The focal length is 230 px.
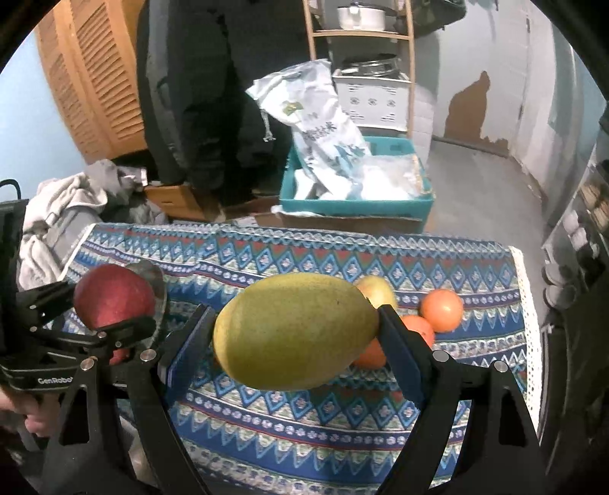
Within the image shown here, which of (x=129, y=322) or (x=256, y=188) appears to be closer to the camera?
(x=129, y=322)

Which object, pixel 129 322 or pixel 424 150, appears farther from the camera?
pixel 424 150

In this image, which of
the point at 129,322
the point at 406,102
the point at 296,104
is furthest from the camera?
the point at 406,102

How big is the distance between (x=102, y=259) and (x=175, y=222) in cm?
63.3

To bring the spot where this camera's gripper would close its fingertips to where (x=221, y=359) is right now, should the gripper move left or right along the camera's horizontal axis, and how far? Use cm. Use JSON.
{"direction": "left", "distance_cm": 3.5}

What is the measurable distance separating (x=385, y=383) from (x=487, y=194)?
3.945 feet

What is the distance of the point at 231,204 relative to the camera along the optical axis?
88.6 centimetres

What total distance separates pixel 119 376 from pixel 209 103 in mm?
589

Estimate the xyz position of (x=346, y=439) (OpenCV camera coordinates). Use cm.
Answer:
(6.4, 23.7, 21.1)

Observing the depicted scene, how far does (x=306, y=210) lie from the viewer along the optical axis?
0.522m

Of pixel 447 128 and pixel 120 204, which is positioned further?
pixel 447 128

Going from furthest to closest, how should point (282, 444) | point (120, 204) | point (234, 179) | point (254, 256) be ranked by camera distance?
point (120, 204) > point (234, 179) > point (254, 256) > point (282, 444)

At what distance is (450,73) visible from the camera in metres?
0.877

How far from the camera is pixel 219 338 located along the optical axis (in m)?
0.096

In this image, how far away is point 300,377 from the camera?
9.2cm

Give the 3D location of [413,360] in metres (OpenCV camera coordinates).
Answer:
(0.043, 0.041, 0.069)

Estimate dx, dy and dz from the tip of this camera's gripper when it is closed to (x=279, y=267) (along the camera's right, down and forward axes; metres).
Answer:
(-0.026, -0.001, 0.256)

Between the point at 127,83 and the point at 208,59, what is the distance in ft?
1.295

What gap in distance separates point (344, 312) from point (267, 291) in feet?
0.111

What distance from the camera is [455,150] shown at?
1178mm

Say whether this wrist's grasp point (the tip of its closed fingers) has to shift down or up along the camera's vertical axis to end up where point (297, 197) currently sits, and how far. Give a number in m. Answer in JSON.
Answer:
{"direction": "up", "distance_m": 0.156}

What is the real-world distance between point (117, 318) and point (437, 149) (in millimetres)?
1635

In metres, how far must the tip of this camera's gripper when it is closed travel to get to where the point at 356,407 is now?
0.218

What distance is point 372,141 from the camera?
0.615 metres

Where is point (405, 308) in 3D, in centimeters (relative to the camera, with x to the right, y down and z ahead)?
(16.5, 9.2, 31.2)

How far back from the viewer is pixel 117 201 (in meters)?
0.781

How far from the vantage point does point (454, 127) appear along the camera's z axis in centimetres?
114.7
